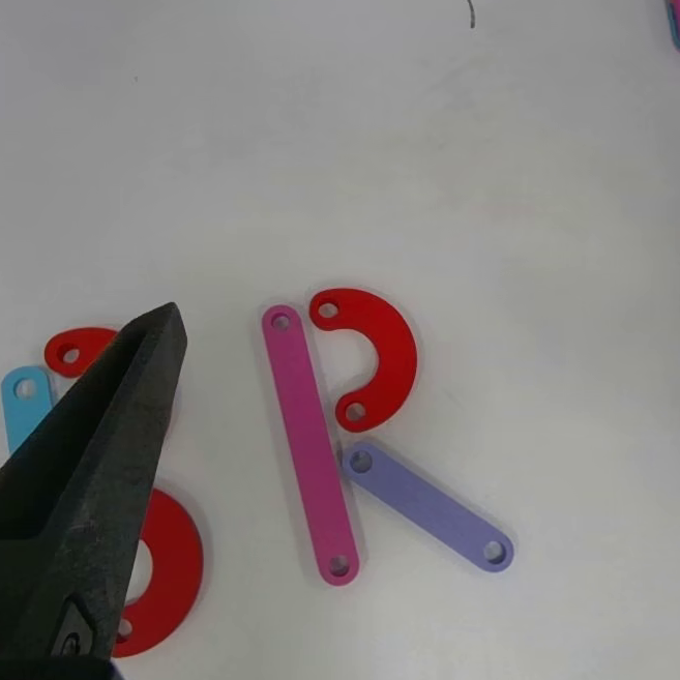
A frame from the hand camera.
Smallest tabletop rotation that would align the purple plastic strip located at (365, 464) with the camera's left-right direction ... 35 degrees
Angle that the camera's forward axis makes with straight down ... 16 degrees
